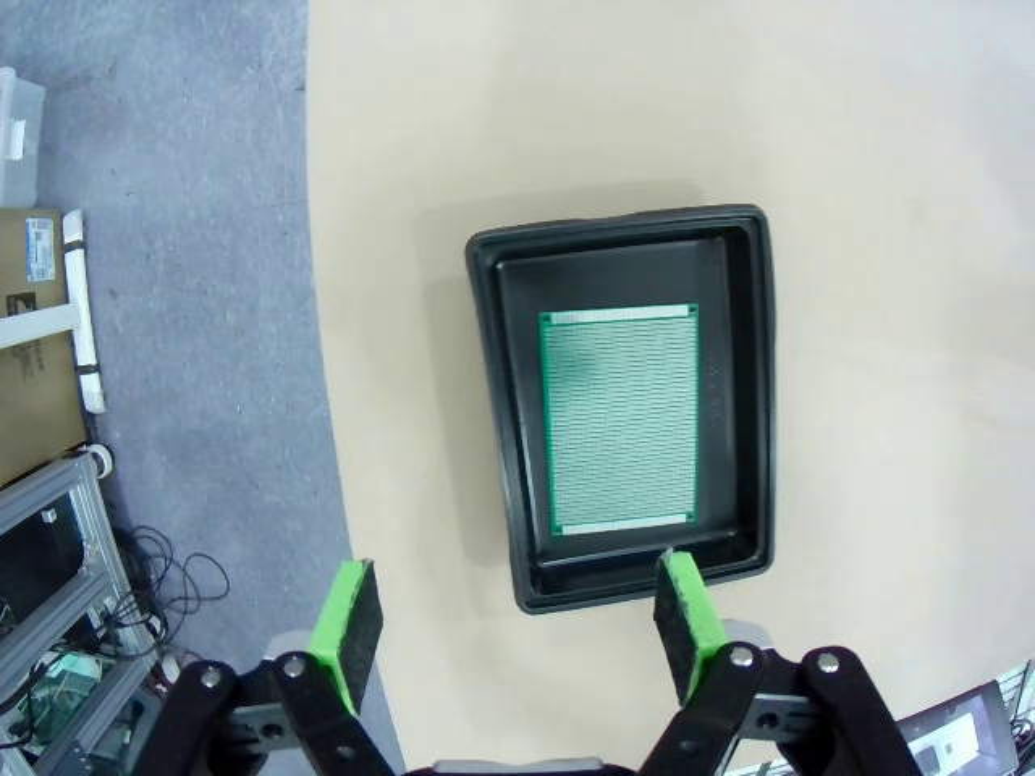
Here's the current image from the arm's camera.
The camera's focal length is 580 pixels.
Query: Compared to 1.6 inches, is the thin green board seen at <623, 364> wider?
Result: Yes
